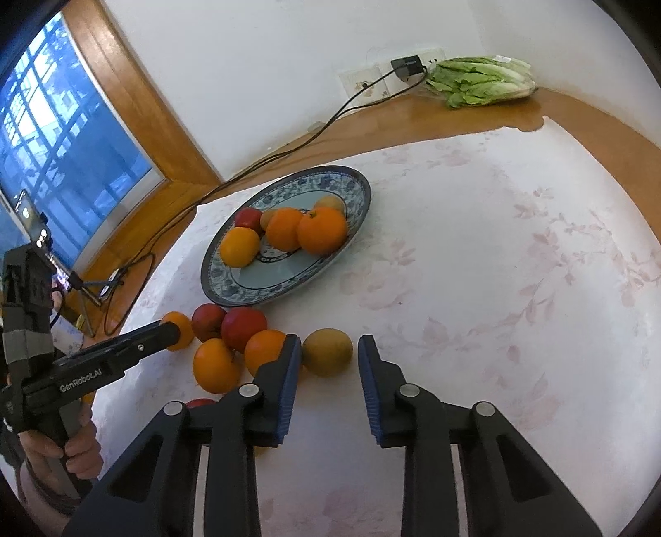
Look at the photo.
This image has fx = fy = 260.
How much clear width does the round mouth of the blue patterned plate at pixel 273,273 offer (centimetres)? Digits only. 17
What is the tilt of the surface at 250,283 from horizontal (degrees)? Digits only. 5
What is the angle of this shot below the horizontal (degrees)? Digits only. 42
